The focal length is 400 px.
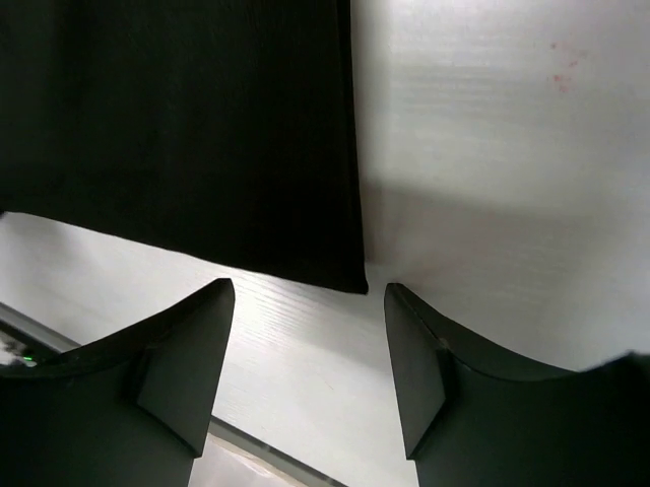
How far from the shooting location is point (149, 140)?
0.527 ft

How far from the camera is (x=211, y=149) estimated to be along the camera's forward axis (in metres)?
0.147

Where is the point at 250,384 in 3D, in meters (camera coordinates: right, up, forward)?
(-0.048, -0.086, 0.253)

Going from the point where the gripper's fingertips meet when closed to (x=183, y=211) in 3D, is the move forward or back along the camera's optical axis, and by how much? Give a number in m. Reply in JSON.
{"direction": "forward", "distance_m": 0.026}

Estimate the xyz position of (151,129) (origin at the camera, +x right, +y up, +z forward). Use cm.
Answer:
(-6.9, 4.8, 15.6)

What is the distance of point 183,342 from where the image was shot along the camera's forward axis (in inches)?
3.95

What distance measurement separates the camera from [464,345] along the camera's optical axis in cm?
8.7

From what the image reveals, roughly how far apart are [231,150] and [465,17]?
0.086m

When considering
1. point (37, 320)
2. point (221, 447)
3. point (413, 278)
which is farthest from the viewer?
point (37, 320)

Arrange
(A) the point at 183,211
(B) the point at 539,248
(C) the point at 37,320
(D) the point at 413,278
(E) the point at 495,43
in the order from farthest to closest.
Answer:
(C) the point at 37,320 → (A) the point at 183,211 → (D) the point at 413,278 → (B) the point at 539,248 → (E) the point at 495,43

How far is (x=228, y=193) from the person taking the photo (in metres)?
0.155

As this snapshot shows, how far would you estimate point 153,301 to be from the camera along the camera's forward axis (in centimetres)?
25.0

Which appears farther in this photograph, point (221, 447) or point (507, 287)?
point (221, 447)

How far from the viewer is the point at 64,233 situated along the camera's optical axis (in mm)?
257

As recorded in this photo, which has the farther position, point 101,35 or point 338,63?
point 101,35

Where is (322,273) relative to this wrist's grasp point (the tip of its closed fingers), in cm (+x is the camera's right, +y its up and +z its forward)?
(0.5, 0.7, 0.7)

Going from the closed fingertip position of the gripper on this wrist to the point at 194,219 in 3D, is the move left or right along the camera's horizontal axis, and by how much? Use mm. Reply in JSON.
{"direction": "left", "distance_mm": 51}

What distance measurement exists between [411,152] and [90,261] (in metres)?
0.237

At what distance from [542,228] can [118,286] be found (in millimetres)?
253

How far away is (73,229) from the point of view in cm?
24.7

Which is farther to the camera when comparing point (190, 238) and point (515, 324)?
point (190, 238)

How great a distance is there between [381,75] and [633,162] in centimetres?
6.4

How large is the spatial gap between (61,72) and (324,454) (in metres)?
0.254

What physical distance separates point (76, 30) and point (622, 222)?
0.618ft

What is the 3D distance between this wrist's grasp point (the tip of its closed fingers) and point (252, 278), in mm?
46

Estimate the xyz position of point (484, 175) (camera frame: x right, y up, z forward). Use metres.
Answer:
(0.044, 0.020, 0.108)

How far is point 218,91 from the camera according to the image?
13.1 centimetres
